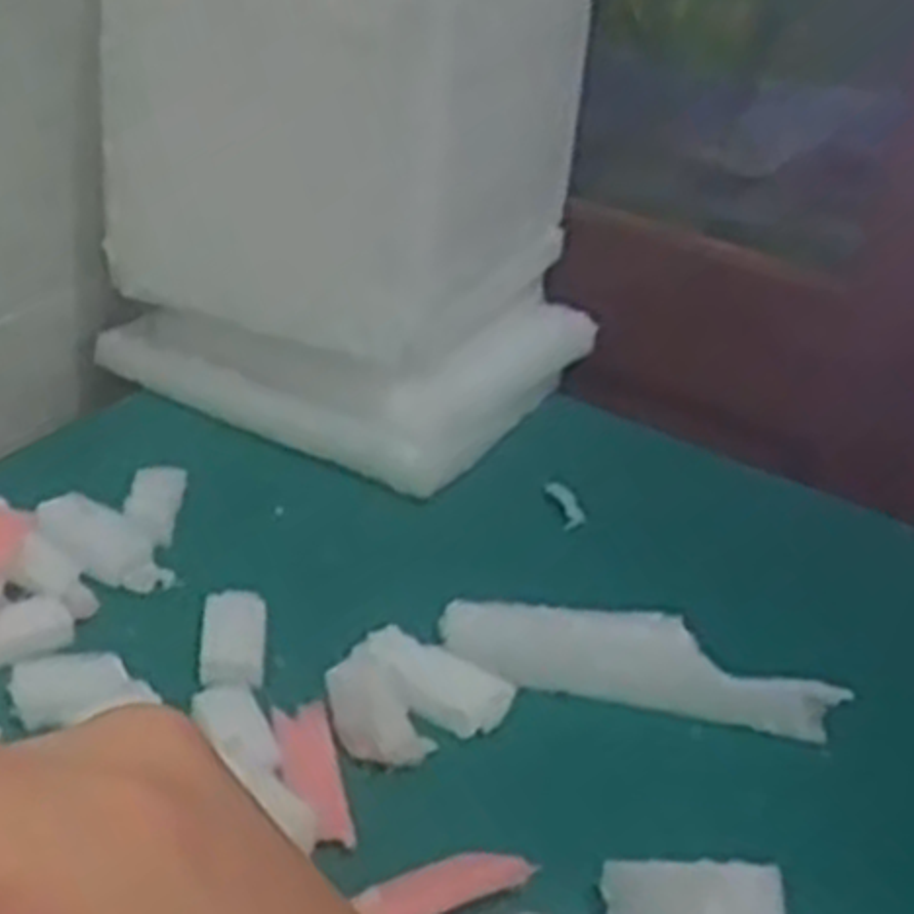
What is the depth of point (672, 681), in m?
0.700
